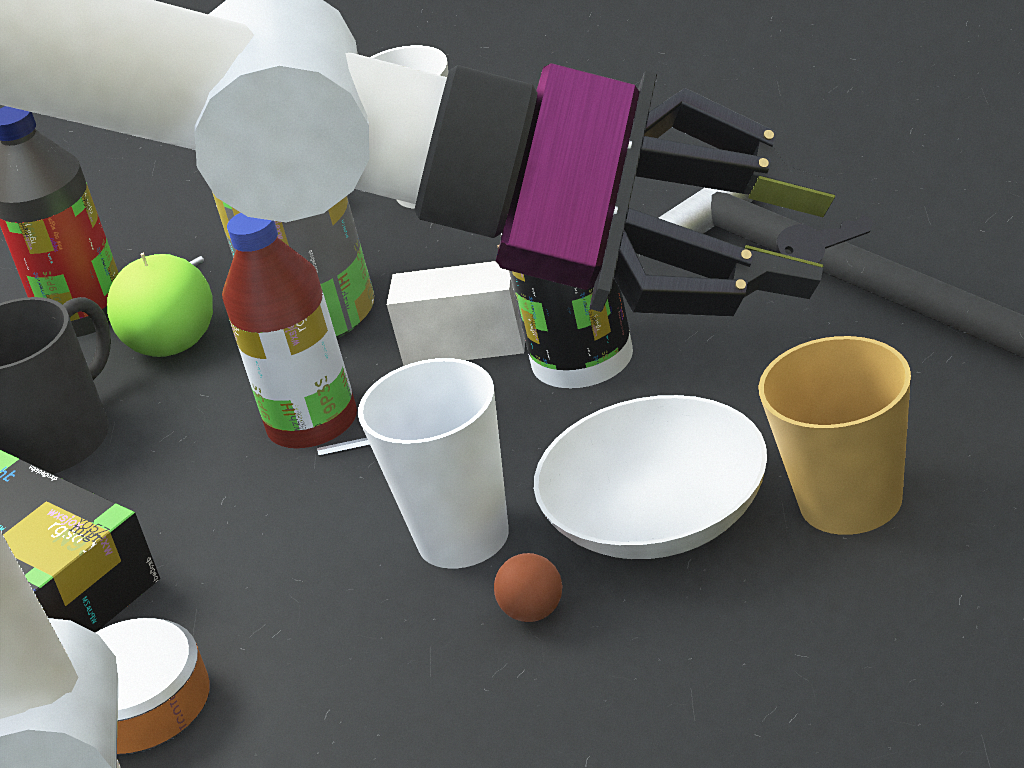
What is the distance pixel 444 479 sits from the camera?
4.331 ft

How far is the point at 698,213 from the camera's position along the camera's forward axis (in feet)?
5.245

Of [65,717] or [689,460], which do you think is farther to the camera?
[689,460]

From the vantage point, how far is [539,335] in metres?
1.480

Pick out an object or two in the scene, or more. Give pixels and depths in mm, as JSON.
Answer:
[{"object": "hammer", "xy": [859, 269], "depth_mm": 1506}, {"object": "mug", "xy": [50, 383], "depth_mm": 1501}]

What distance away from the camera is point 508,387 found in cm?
151.2

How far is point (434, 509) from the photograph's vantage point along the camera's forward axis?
1337mm

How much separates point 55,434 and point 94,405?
0.038 m

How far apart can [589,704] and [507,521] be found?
16.7 centimetres

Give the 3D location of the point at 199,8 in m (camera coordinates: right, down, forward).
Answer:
(-0.290, -0.348, 2.091)

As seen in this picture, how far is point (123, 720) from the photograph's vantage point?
1274 mm

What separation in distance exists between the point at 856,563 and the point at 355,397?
396mm

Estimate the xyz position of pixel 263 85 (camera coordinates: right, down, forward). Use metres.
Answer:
(-0.105, -0.126, 0.950)

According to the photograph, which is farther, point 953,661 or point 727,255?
point 953,661

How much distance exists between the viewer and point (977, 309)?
143.8 cm

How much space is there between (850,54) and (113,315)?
0.619m

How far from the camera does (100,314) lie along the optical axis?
5.166 feet

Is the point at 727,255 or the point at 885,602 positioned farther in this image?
the point at 885,602
